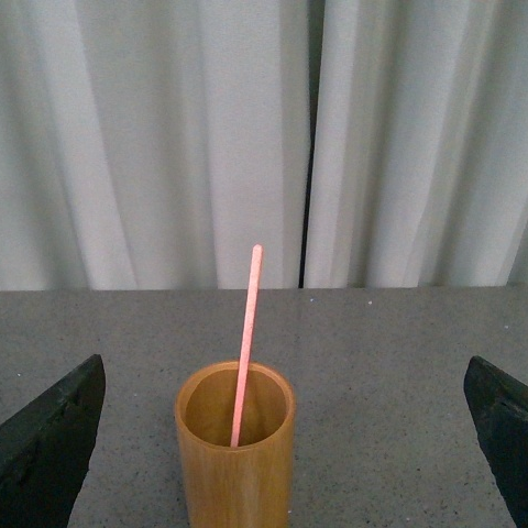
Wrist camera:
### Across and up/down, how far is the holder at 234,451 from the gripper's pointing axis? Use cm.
1.2 centimeters to the left / 15.8 centimeters down

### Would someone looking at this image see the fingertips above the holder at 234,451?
yes

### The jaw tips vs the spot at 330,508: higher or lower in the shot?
higher

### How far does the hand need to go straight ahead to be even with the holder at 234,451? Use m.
0.098 meters

